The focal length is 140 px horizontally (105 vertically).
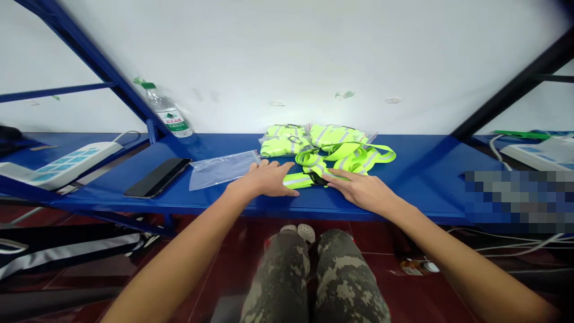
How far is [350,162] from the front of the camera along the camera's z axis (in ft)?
1.145

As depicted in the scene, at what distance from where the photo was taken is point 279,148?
0.398 metres

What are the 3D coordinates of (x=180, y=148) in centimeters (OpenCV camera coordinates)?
(-46.7, -7.7, 62.2)

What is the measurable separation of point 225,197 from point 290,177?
0.170m

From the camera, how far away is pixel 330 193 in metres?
0.312

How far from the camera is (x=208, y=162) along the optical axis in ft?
1.308

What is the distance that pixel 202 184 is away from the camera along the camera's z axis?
0.334m

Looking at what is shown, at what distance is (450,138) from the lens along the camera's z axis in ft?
1.792

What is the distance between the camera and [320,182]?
324 mm

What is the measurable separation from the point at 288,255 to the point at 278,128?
51.9 centimetres

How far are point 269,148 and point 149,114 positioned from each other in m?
0.498

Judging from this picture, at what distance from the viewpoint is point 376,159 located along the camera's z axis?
0.380m

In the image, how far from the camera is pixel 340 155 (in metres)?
0.369

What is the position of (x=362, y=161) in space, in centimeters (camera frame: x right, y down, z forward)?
(19.8, -0.3, 36.7)

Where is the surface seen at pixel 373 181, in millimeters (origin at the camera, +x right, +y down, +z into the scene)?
(164, 49, 266)

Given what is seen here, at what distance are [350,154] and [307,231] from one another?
0.792 meters
